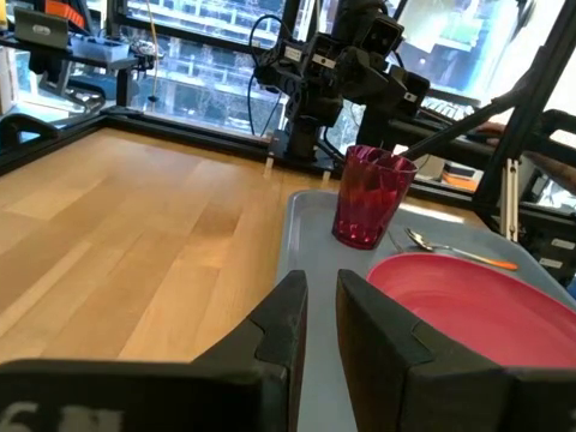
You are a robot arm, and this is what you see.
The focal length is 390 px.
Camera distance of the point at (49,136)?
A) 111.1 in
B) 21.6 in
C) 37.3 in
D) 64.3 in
B
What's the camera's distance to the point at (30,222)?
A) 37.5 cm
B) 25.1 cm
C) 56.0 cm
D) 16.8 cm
A
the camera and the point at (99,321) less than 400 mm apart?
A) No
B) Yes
B
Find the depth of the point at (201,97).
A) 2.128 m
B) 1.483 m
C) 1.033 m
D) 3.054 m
D
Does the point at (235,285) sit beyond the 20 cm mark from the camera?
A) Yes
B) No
A
